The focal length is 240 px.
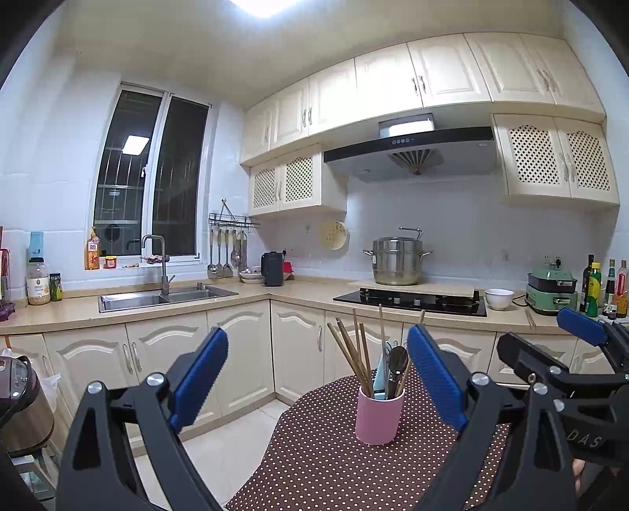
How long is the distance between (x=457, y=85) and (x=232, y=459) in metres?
2.050

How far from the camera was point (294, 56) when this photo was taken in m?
1.158

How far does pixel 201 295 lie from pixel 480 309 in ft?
4.399

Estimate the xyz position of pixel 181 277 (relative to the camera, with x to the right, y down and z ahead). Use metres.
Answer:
(-0.900, 0.088, 1.432)

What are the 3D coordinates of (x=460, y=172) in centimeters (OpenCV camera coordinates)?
(79.2, -50.3, 109.1)

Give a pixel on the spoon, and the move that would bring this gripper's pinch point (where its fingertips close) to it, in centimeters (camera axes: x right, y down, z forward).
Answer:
(397,362), offset (13.1, 12.4, 22.3)

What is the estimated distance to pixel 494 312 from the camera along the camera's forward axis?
76.2 centimetres

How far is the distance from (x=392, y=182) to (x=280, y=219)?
0.967 meters

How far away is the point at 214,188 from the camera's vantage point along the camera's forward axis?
62.31 inches

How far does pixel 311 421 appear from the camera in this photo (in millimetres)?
381

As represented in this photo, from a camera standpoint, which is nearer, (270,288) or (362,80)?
(362,80)

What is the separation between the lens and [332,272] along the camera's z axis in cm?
168.6

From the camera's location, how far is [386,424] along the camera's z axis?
30.2 centimetres

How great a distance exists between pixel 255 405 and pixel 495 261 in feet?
5.220

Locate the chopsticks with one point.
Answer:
(356, 350)

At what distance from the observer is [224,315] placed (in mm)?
1088

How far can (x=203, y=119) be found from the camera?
147.6 cm

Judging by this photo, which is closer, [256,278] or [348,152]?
[348,152]
